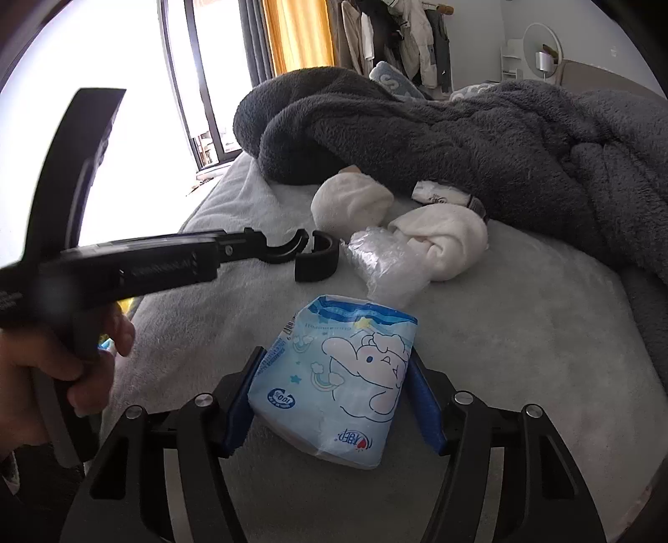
Operator: Which is closer to the camera if you compare the bed located at <521, 334> and point <528, 163>?
Robot: The bed located at <521, 334>.
Operator: How far is the blue tissue pack located at <340, 384> from me, looking through this camera?
Robot: 3.6 in.
Operator: Depth of point <329, 198> from the viewer?
Robot: 7.9 in.
Operator: Taking point <383, 362> as the closer one, how much farther is point <465, 273>?
Robot: 2.7 in.
Operator: At what distance from the camera does point <285, 406> appear?
Robot: 3.4 in.
Operator: Point <299, 368> vs point <341, 108>: is the first one nearer the camera?
Robot: Yes.
Operator: Report the point-to-point distance between the blue tissue pack located at <340, 384> and the bed located at <521, 334>.
Robot: 4.5 in.
